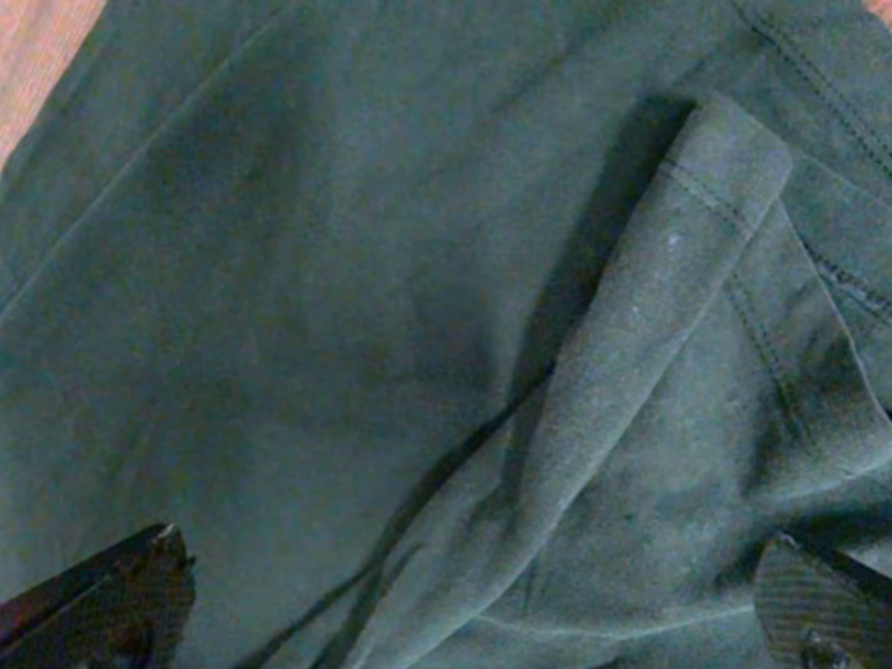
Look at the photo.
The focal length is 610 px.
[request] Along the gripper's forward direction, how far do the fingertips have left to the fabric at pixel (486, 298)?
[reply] roughly 13.1 cm
